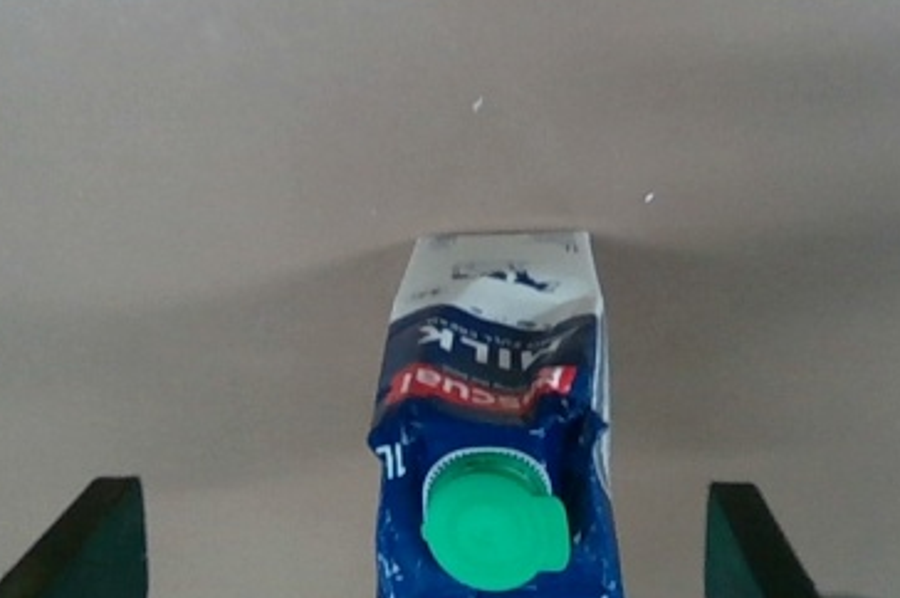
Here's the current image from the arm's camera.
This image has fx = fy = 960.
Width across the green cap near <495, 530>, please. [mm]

It measures about 34 millimeters.

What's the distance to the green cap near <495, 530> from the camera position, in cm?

Roughly 22.6 centimeters.

